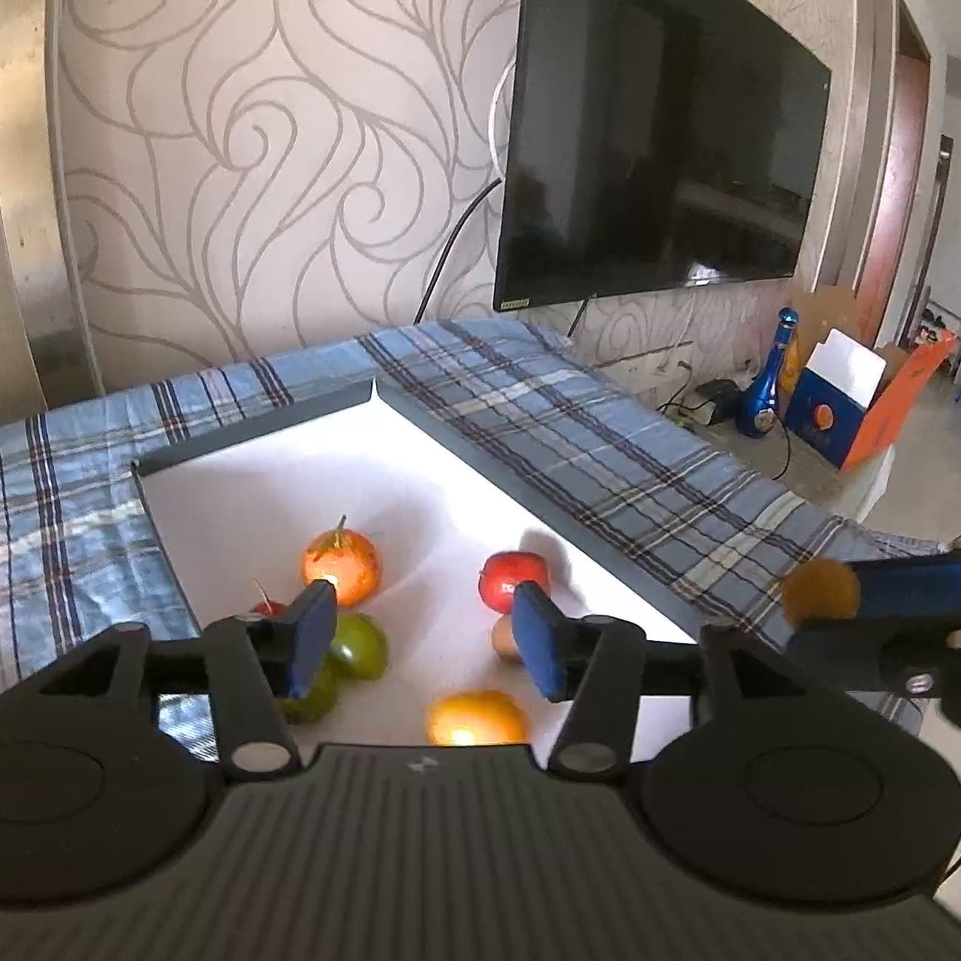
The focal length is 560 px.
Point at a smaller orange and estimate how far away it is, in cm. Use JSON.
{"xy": [342, 559], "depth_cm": 24.6}
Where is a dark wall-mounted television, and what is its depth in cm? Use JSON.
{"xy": [667, 131], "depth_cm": 60.8}
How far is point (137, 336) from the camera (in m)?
0.503
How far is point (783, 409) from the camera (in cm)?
117.1
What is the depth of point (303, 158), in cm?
49.5
